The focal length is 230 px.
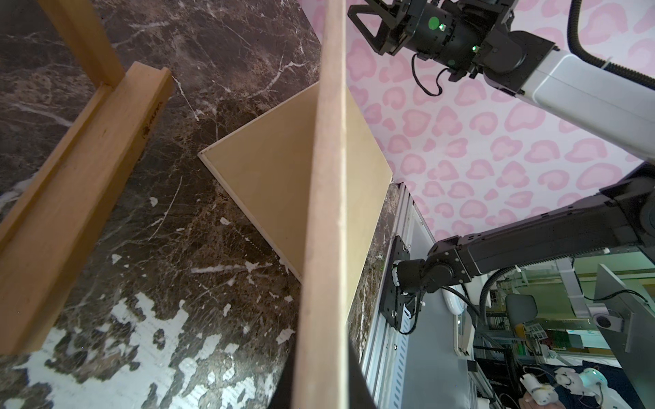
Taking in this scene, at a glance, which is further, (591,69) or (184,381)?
(591,69)

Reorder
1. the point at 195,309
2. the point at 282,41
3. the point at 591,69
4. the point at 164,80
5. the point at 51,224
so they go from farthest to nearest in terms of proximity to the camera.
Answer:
the point at 282,41 > the point at 591,69 > the point at 195,309 > the point at 164,80 > the point at 51,224

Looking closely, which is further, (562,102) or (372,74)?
(372,74)

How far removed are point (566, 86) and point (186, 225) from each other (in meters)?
0.468

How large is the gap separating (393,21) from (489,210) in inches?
24.10

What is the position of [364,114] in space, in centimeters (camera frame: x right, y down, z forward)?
(12.9, -24.5, 67.0)

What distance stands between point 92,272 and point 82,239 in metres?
0.053

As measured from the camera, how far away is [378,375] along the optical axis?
38.1 cm

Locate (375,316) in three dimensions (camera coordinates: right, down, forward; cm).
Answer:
(10.2, 19.3, 41.8)

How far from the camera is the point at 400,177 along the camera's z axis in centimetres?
73.9

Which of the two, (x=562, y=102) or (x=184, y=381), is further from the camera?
(x=562, y=102)

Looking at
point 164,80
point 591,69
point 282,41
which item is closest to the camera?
point 164,80

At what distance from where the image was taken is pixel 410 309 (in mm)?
518

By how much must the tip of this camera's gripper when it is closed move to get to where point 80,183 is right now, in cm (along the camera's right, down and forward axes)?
(-14.6, -6.2, 4.4)

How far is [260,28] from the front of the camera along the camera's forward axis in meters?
0.387

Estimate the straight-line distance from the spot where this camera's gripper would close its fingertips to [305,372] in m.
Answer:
0.040

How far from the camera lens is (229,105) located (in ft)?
0.983

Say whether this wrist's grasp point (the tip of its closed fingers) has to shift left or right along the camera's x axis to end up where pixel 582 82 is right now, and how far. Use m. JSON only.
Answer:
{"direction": "right", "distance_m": 0.317}

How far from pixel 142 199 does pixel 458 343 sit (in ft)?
2.720

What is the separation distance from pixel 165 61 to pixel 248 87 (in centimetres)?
10.5

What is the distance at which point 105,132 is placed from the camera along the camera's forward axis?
0.154 metres

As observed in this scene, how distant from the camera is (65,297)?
0.138 metres

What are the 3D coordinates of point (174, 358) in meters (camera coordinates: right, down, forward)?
(-0.122, 0.122, 0.192)

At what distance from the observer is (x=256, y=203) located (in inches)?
11.17

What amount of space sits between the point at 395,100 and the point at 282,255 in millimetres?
525

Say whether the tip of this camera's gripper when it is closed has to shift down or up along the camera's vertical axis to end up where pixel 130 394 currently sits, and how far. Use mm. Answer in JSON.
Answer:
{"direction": "down", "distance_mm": 81}

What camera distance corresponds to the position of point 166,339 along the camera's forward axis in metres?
0.192
